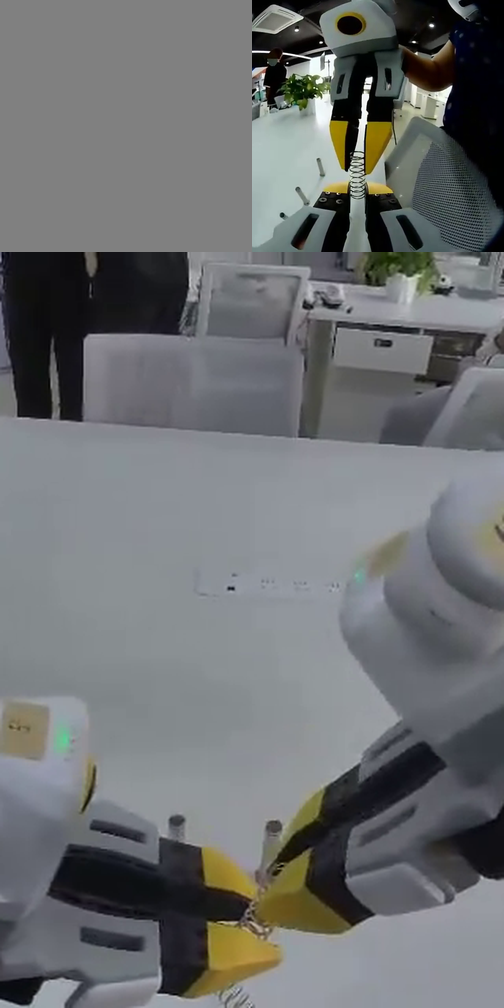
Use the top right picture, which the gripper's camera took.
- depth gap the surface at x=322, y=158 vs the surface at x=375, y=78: 211 mm
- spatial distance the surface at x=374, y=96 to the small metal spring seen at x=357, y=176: 74 mm
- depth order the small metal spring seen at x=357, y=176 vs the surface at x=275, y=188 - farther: The surface at x=275, y=188
